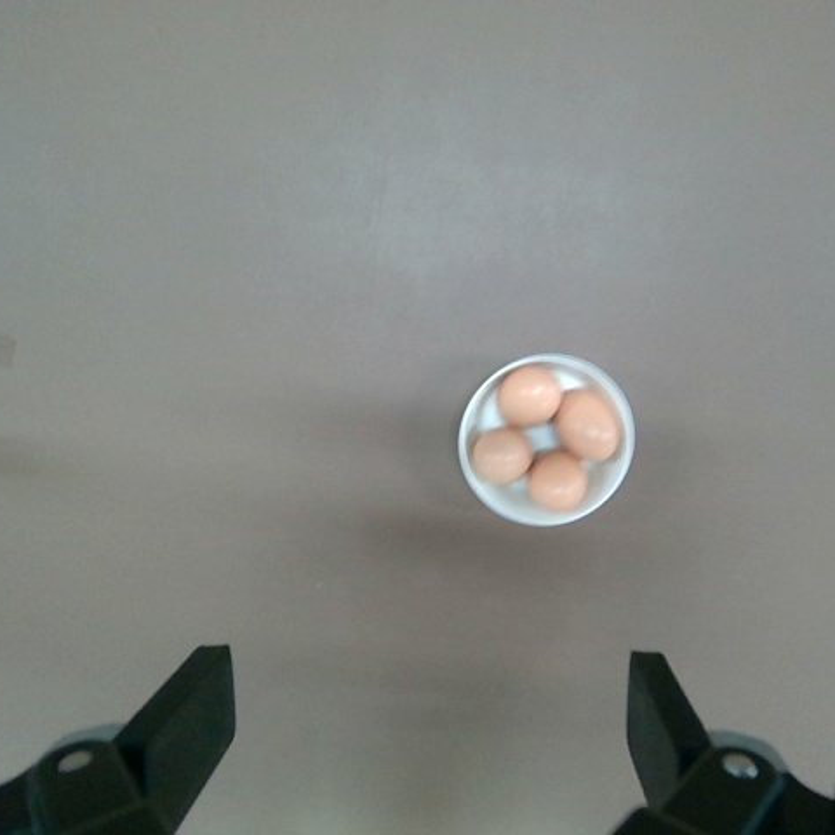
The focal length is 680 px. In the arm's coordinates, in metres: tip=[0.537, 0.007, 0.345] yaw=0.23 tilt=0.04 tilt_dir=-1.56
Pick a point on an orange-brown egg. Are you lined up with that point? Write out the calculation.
Orange-brown egg: pixel (587, 421)
Spot straight below the gripper: (465, 435)
Offset right in the picture: about 0.084 m
Offset up in the picture: about 0.009 m
Picture right, in the arm's axes = (cos(yaw), sin(yaw)) = (cos(0.23), sin(0.23)) = (0.974, 0.228)
Picture up, in the arm's axes = (-sin(yaw), cos(yaw)) = (-0.228, 0.974)
Move = offset right * picture right + offset up * picture up = 0.084 * (0.974, 0.228) + 0.009 * (-0.228, 0.974) = (0.080, 0.028) m
New position = tip + move = (0.537, 0.007) + (0.080, 0.028) = (0.617, 0.035) m
Length of the move = sqrt(0.080^2 + 0.028^2) = 0.085 m
Lined up (within 0.02 m)? 0.085 >= 0.02, so no
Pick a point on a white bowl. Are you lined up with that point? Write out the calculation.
White bowl: pixel (508, 500)
Spot straight below the gripper: (465, 435)
Offset right in the picture: about 0.030 m
Offset up in the picture: about -0.048 m
Picture right, in the arm's axes = (cos(yaw), sin(yaw)) = (cos(0.23), sin(0.23)) = (0.974, 0.228)
Picture up, in the arm's axes = (-sin(yaw), cos(yaw)) = (-0.228, 0.974)
Move = offset right * picture right + offset up * picture up = 0.030 * (0.974, 0.228) + (-0.048) * (-0.228, 0.974) = (0.040, -0.040) m
New position = tip + move = (0.537, 0.007) + (0.040, -0.040) = (0.577, -0.033) m
Length of the move = sqrt(0.040^2 + (-0.040)^2) = 0.057 m
Lined up (within 0.02 m)? 0.057 >= 0.02, so no
